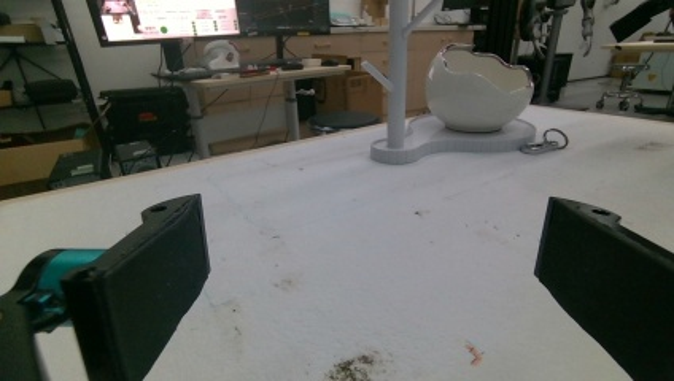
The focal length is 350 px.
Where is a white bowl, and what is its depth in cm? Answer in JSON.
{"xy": [479, 88], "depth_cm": 40.1}
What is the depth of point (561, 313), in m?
0.172
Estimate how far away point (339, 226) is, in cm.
26.1
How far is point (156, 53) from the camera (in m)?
2.558
